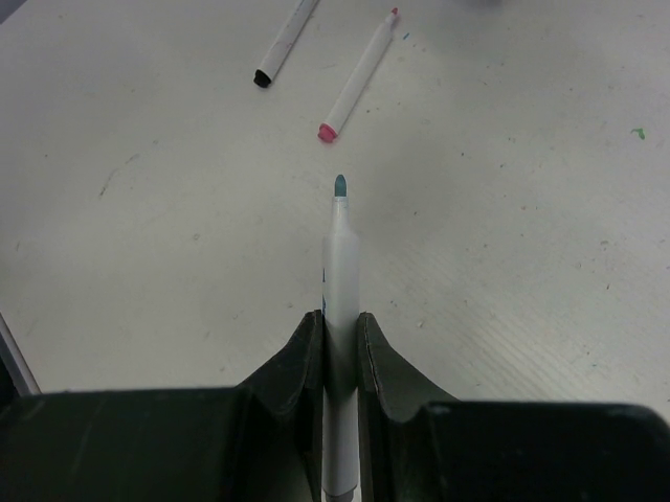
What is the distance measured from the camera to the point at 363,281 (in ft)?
0.794

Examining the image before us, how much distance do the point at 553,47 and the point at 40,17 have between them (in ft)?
1.505

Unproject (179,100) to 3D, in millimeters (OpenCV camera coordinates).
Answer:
(-128, -123, 320)

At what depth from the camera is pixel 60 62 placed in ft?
1.210

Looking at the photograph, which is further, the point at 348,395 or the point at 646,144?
the point at 646,144

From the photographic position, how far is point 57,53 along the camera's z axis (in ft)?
1.224

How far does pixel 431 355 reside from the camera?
0.727ft

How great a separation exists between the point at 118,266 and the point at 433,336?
22.0cm

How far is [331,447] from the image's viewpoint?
0.424ft

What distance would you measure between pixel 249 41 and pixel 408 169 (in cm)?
17.4

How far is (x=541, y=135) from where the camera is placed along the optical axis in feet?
0.795

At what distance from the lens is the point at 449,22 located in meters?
0.281

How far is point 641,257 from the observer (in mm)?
211

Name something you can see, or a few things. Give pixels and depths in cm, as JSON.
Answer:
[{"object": "white pen", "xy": [340, 261], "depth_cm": 12.7}]

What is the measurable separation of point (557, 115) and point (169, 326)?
274 mm

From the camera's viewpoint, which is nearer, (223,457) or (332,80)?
(223,457)

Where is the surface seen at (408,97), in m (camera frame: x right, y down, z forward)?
(0.043, -0.106, 0.271)
